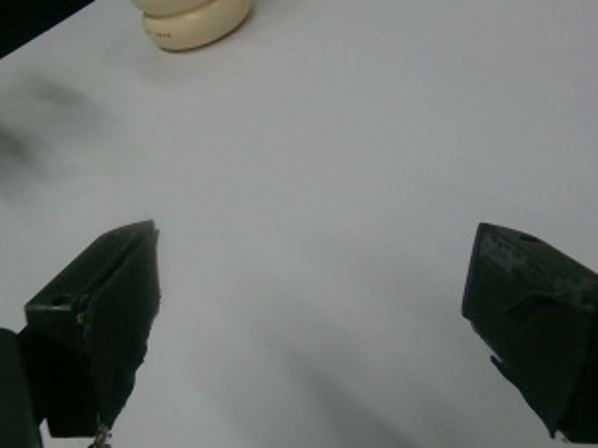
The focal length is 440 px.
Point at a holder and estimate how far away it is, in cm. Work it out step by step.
Pixel: (190, 12)
Endpoints: (142, 20), (244, 20)
Apparent size = 244 - 142 = 102 px
True size: about 8.9 cm
Depth = focal length * true size / apparent size = 440 * 8.9 / 102 = 38.4 cm
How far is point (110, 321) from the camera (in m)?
0.07
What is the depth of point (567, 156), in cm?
20.2
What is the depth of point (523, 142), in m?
0.21
